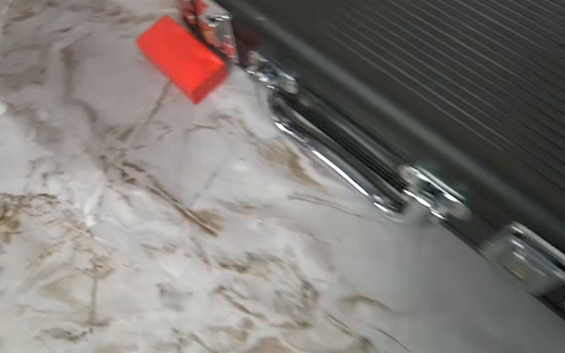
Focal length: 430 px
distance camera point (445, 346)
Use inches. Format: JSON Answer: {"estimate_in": 8.7}
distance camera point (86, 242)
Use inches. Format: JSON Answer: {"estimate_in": 9.8}
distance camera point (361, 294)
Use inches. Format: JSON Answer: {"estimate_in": 9.1}
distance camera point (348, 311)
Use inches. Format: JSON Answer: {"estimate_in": 9.0}
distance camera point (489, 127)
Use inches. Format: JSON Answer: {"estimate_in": 7.7}
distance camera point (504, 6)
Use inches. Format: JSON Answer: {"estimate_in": 8.7}
